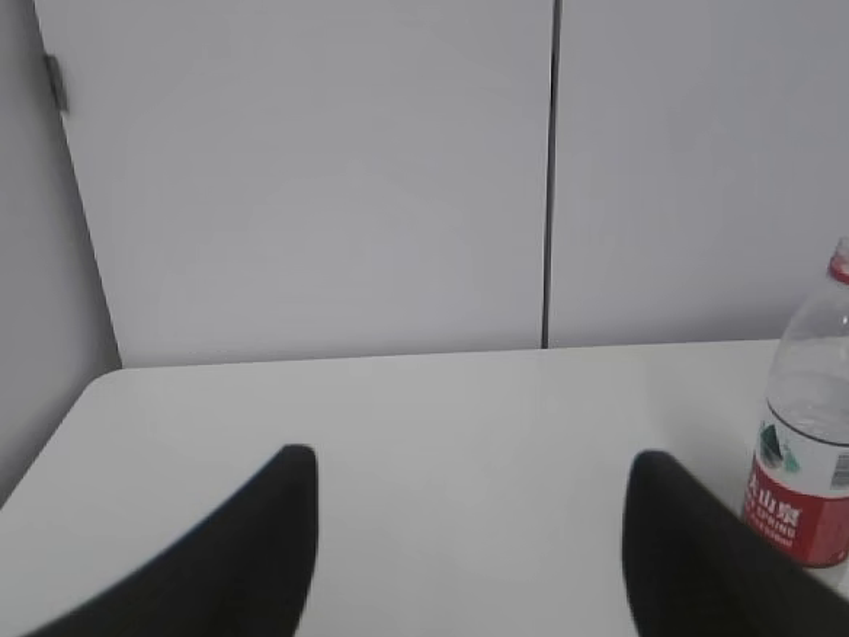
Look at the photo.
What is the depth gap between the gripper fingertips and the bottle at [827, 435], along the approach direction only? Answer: Approximately 21.2 cm
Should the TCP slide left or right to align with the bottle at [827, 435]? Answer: Right
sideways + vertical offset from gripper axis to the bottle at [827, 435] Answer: 17.9 cm right / 12.5 cm down
